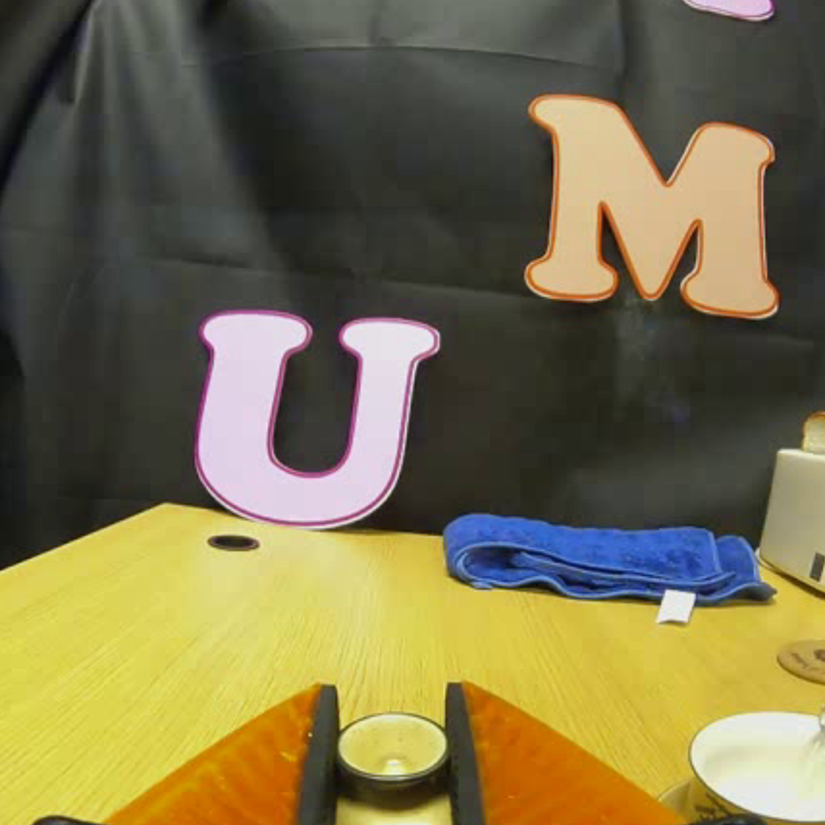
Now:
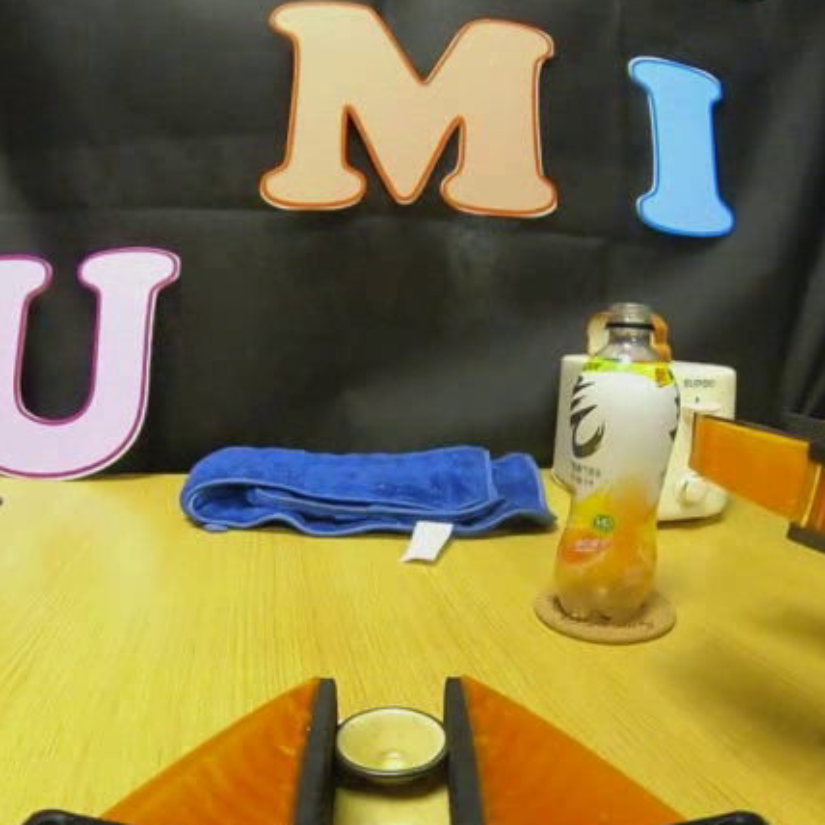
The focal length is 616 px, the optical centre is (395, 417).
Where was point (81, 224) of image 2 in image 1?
[344, 290]
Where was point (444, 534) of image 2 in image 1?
[689, 602]
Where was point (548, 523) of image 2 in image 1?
[768, 596]
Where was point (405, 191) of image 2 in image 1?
[651, 289]
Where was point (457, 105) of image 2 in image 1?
[695, 207]
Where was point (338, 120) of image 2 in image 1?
[593, 216]
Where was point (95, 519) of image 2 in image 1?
[347, 567]
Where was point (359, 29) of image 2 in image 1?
[608, 127]
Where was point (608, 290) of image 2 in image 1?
[817, 388]
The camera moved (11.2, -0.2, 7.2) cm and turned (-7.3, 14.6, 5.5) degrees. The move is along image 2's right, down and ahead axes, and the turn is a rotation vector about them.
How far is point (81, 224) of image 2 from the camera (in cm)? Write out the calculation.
Same point in image 1: (344, 290)
Lens distortion: too large to triangulate
Depth by eye ≈ 72.4 cm
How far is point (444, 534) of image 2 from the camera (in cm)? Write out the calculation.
Same point in image 1: (689, 602)
Lens distortion: too large to triangulate
Depth by eye ≈ 53.3 cm
